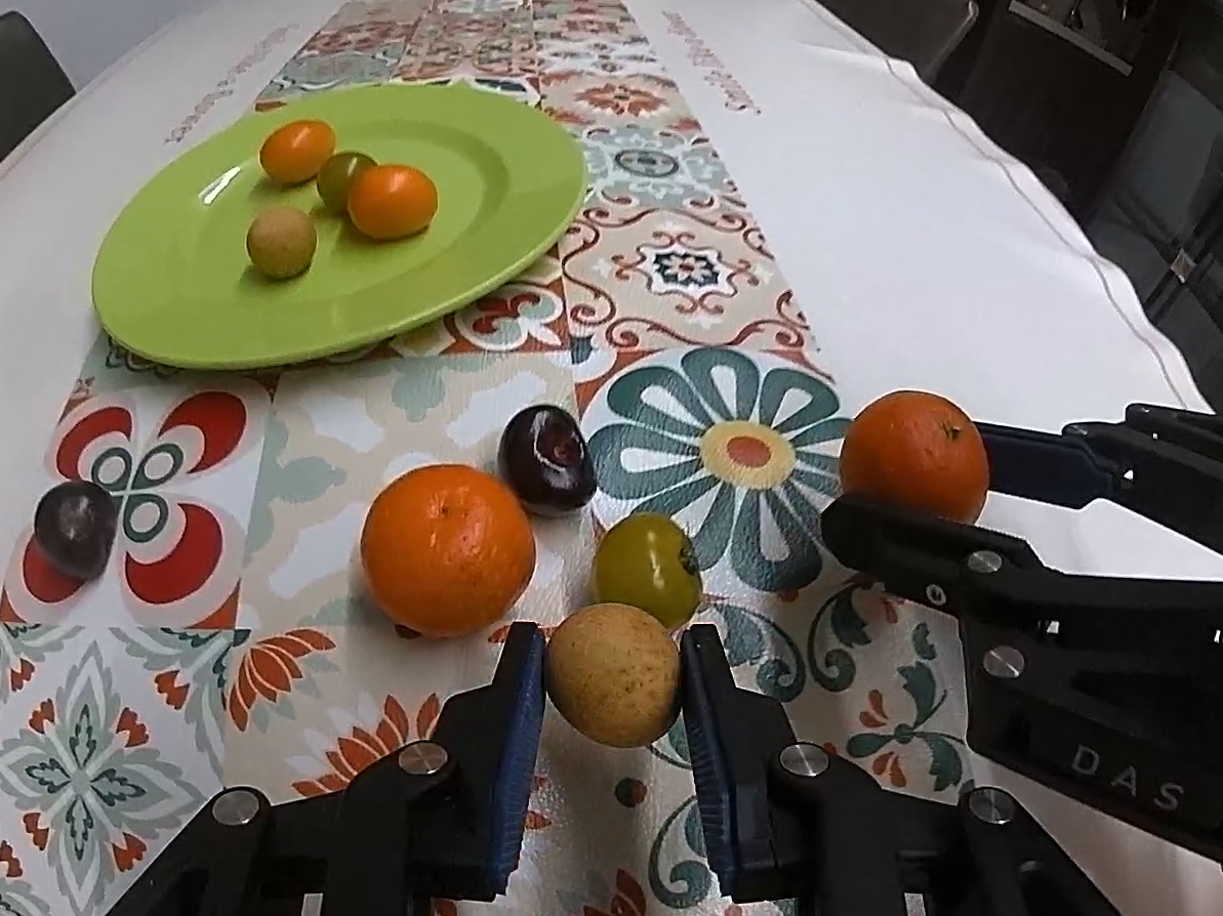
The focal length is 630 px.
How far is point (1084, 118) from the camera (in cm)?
153.3
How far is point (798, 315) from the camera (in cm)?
23.2
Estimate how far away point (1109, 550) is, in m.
0.188
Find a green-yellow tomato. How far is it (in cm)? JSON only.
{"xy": [645, 560], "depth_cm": 14.1}
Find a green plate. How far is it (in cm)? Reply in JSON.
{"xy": [455, 255], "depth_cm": 21.0}
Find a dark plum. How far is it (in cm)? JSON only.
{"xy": [545, 462], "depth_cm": 15.5}
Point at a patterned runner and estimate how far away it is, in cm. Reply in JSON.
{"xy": [700, 268], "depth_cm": 24.0}
